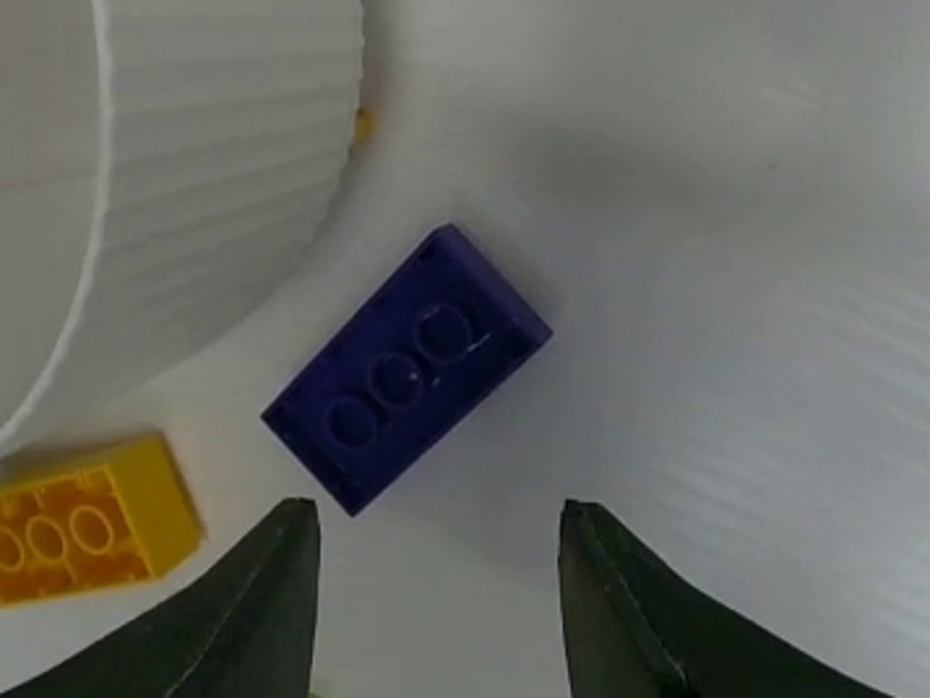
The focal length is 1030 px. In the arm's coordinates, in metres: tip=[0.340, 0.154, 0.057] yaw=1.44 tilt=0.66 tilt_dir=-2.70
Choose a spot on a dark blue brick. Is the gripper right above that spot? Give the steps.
Dark blue brick: at (446, 332)
Spot straight below the gripper: (580, 372)
Offset right in the picture: about -0.026 m
Offset up in the picture: about 0.009 m
Picture right, in the arm's axes = (cos(yaw), sin(yaw)) = (cos(1.44), sin(1.44)) = (0.130, 0.991)
Picture up, in the arm's axes = (-sin(yaw), cos(yaw)) = (-0.991, 0.130)
Move = offset right * picture right + offset up * picture up = -0.026 * (0.130, 0.991) + 0.009 * (-0.991, 0.130) = (-0.012, -0.025) m
Target = tip + move = (0.340, 0.154) + (-0.012, -0.025) = (0.328, 0.129) m
Distance to move = sqrt((-0.012)^2 + (-0.025)^2) = 0.028 m
Lined up (within 0.02 m)? 0.028 >= 0.02, so no
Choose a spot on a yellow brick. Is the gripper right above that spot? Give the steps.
Yellow brick: at (105, 522)
Spot straight below the gripper: (580, 372)
Offset right in the picture: about -0.112 m
Offset up in the picture: about -0.045 m
Picture right, in the arm's axes = (cos(yaw), sin(yaw)) = (cos(1.44), sin(1.44)) = (0.130, 0.991)
Picture up, in the arm's axes = (-sin(yaw), cos(yaw)) = (-0.991, 0.130)
Move = offset right * picture right + offset up * picture up = -0.112 * (0.130, 0.991) + (-0.045) * (-0.991, 0.130) = (0.030, -0.117) m
Target = tip + move = (0.340, 0.154) + (0.030, -0.117) = (0.370, 0.037) m
Distance to move = sqrt(0.030^2 + (-0.117)^2) = 0.121 m
Lined up (within 0.02 m)? 0.121 >= 0.02, so no
